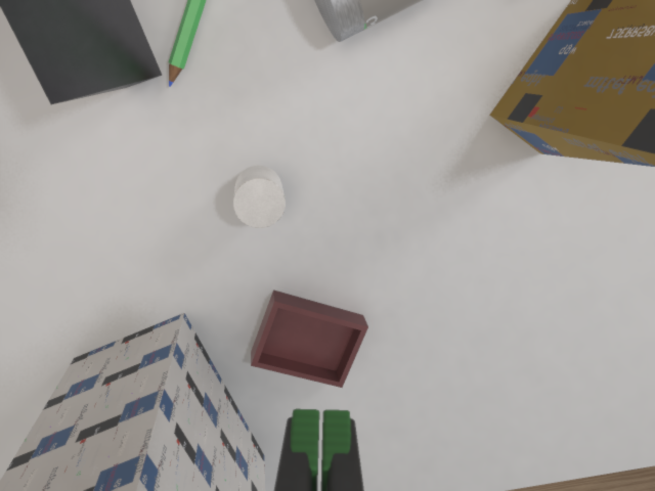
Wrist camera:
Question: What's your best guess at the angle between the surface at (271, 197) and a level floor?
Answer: 0 degrees

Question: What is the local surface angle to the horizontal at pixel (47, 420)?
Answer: 90 degrees

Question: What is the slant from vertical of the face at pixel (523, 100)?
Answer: 0 degrees

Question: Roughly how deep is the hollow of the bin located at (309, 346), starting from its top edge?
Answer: 15mm

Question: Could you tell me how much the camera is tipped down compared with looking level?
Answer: 69 degrees

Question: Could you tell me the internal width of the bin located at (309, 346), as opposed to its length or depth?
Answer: 47mm

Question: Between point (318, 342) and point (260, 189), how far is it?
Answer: 142mm

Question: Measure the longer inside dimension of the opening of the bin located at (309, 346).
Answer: 65mm

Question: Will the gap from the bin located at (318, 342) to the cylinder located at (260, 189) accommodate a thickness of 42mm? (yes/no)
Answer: yes

